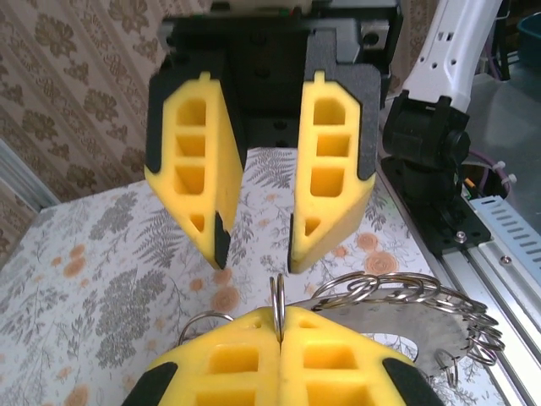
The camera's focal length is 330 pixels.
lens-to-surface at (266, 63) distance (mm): 130
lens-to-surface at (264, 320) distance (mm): 82
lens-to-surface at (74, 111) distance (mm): 657
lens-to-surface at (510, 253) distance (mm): 370
